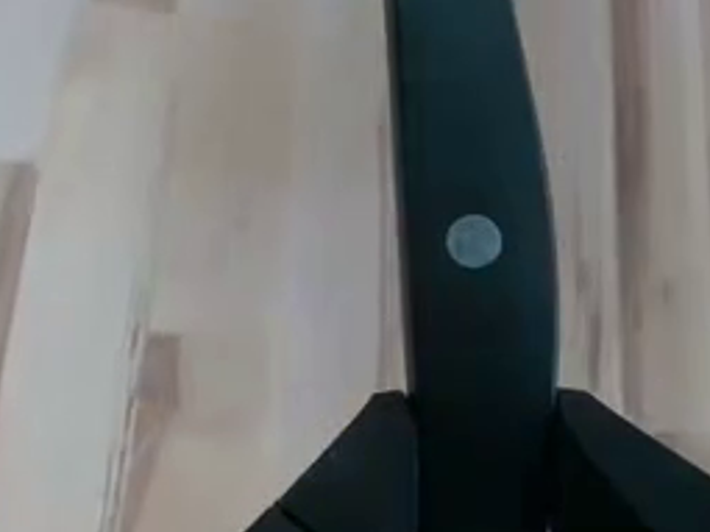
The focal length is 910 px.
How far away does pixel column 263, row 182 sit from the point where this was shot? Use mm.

About 340 millimetres from the camera.

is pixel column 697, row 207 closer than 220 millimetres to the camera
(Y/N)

N.

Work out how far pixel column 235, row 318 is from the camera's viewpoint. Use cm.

Close to 32.2 centimetres.

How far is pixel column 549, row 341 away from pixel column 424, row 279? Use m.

Best guess: 0.015 metres.

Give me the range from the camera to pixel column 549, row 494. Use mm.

93 millimetres, roughly.

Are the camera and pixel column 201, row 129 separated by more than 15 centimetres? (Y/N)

Y.

